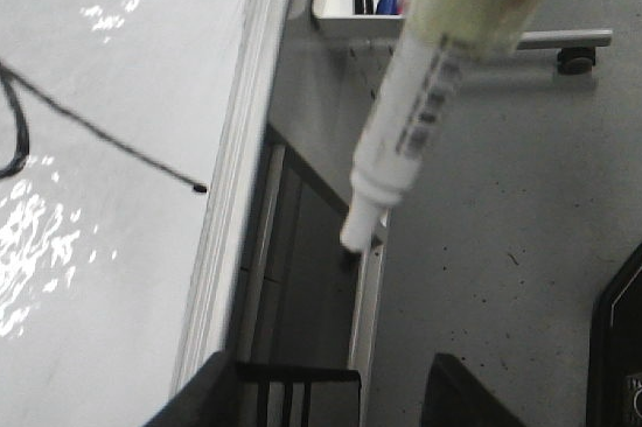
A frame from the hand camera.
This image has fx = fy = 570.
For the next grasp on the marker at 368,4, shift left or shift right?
Right
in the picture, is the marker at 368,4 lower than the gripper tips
No
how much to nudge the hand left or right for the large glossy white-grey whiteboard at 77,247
10.1 cm left
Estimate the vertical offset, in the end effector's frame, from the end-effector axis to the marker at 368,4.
8.0 cm up
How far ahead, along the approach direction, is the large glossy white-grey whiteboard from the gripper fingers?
12.3 cm
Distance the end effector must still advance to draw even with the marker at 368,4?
39.0 cm
